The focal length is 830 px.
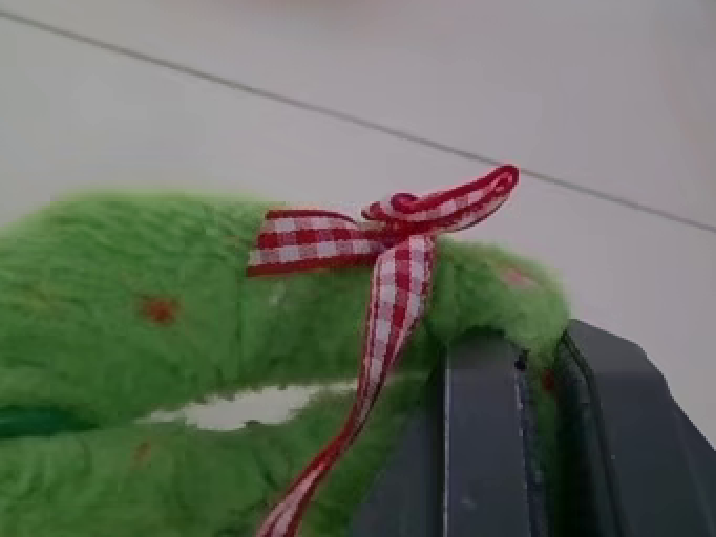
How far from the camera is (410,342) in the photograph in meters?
0.10

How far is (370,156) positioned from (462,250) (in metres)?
0.17

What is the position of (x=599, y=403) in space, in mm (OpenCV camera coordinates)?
(22, 12, 73)

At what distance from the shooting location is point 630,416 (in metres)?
0.07

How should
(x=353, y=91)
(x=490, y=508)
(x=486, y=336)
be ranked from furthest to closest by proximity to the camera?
(x=353, y=91)
(x=486, y=336)
(x=490, y=508)

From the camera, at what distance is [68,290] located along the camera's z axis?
9.7cm

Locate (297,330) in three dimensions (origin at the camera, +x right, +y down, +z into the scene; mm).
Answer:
(-7, 8, 103)

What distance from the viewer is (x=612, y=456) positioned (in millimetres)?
67

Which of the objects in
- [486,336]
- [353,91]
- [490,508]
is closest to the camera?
[490,508]

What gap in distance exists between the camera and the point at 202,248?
101 mm

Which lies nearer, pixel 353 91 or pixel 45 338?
pixel 45 338

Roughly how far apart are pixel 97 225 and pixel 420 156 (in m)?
0.19

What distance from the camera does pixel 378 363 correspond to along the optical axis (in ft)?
0.30

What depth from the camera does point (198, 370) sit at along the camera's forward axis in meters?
0.10

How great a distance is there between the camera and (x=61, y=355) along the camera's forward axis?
0.10 meters

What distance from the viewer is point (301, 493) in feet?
0.30

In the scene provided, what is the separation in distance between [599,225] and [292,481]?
0.20m

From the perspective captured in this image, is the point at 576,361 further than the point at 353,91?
No

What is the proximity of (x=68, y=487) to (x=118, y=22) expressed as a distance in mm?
235

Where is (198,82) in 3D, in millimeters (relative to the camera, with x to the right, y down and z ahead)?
(-51, -60, 278)

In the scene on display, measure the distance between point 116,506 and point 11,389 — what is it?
17 millimetres

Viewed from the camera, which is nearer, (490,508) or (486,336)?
(490,508)
